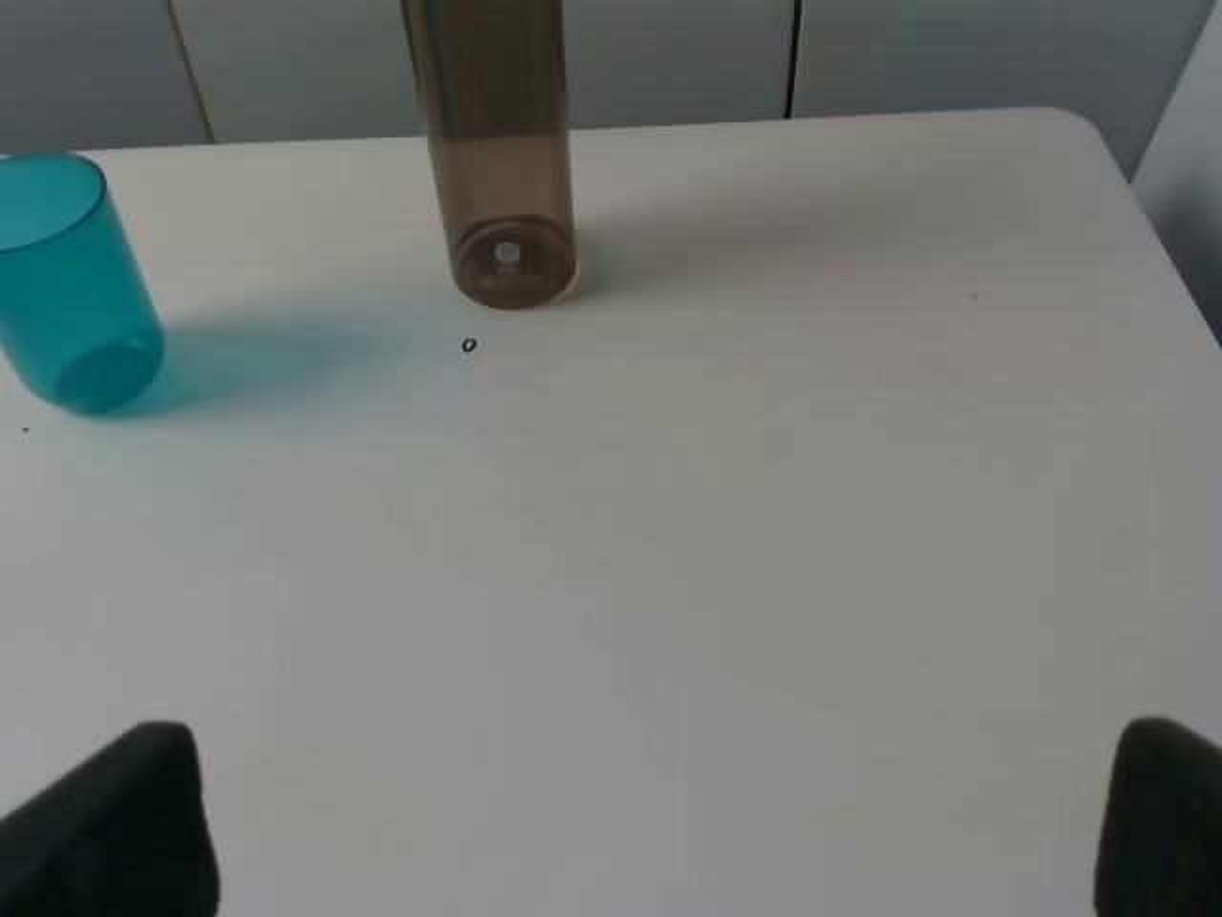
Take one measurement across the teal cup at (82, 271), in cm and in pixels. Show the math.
Real size ≈ 10.8 cm
Edges: (82, 157), (82, 411)
Size in the image = 411 − 157 = 254 px
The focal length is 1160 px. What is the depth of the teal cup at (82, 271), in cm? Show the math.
Depth = focal length × real size ÷ size in the image = 1160 × 10.8 ÷ 254 = 49.3 cm
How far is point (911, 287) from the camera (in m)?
0.574
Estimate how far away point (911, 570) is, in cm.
45.7
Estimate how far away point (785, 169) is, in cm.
64.3
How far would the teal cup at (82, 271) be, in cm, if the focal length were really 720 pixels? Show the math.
Depth = focal length × real size ÷ size in the image = 720 × 10.8 ÷ 254 = 30.6 cm
